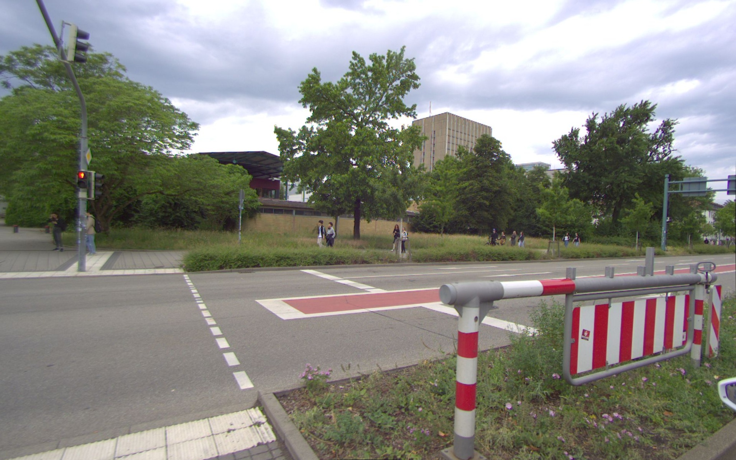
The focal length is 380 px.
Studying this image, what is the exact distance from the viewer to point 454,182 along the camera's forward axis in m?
40.7

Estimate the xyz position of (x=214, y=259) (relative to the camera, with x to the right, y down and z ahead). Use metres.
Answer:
(-5.73, 0.95, 13.84)

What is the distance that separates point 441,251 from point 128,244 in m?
15.8

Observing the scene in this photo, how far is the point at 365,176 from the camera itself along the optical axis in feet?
79.0

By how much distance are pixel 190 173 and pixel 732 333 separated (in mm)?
22483

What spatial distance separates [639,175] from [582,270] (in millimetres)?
43099

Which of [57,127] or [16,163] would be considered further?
[16,163]

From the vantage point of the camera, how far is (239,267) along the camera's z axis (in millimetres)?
14037

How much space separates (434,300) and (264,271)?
7.33 metres

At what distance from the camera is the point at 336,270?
46.6 feet

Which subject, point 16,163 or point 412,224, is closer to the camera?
point 16,163

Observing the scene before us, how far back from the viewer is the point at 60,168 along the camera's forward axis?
14811 mm

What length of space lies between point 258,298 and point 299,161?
19.8 metres

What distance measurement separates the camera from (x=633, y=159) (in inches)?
2061

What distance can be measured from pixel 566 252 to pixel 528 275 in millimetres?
15463

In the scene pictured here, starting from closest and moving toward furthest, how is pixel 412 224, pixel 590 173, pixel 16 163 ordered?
1. pixel 16 163
2. pixel 412 224
3. pixel 590 173

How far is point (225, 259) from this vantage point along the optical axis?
14.1 m

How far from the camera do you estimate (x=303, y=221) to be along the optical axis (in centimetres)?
3736

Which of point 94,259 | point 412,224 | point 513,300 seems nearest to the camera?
point 513,300

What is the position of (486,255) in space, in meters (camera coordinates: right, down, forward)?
(6.83, 1.28, 22.22)

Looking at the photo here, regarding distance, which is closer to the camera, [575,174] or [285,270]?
[285,270]

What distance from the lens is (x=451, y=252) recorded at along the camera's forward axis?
67.9 feet

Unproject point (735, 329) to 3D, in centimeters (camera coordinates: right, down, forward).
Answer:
(439, 112, 455)
